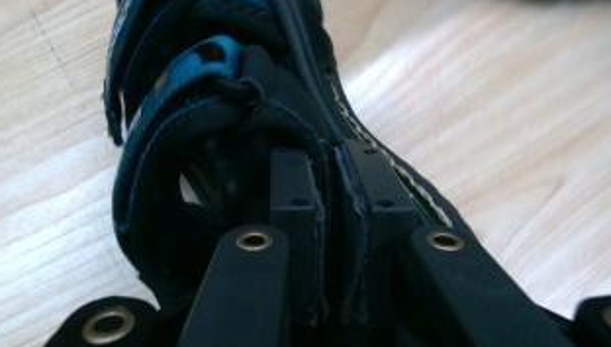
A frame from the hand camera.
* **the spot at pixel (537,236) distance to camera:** 18.4 centimeters
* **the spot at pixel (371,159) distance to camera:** 10.3 centimeters
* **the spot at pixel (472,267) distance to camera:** 7.0 centimeters
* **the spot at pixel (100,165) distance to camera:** 18.7 centimeters
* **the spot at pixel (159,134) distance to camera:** 10.1 centimeters
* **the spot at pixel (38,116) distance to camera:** 19.6 centimeters
